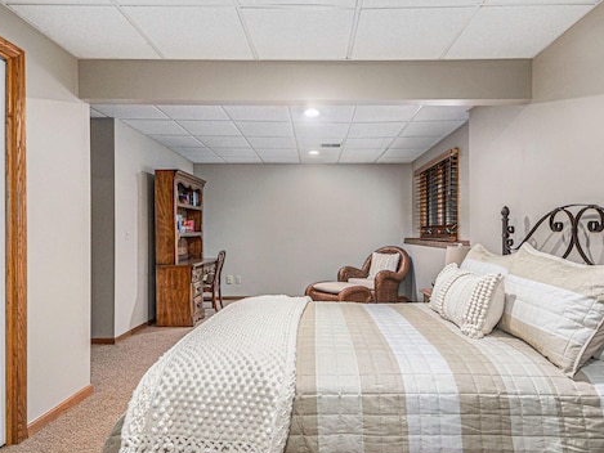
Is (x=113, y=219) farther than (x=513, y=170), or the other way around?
(x=113, y=219)

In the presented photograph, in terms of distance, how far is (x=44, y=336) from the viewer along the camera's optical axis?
269cm

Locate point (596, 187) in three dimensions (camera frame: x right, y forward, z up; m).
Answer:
(1.54, 2.18, 0.21)

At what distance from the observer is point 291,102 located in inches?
119

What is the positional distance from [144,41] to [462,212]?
131 inches

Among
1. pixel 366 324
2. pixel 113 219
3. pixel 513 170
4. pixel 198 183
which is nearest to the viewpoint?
pixel 366 324

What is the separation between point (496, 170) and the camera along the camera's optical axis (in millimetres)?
3424

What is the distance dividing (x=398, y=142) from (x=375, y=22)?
10.3 ft

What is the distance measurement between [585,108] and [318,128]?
289 cm

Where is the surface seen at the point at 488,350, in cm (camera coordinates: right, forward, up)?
(77, 172, -51)

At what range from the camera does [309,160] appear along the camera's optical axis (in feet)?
22.6

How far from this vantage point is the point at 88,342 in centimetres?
316

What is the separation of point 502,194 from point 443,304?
4.69 ft

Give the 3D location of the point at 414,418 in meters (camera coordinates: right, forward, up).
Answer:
(0.38, 1.44, -0.66)

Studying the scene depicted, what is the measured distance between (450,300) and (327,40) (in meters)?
1.73

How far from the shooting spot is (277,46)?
9.09ft

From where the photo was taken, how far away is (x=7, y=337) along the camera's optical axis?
95.5 inches

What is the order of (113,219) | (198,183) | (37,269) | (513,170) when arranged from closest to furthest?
1. (37,269)
2. (513,170)
3. (113,219)
4. (198,183)

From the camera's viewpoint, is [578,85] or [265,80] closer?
[578,85]

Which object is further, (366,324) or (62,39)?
(62,39)

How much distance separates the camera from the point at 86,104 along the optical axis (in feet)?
10.4

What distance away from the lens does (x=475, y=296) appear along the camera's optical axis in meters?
2.02

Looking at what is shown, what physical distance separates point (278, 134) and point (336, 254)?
2.78 m
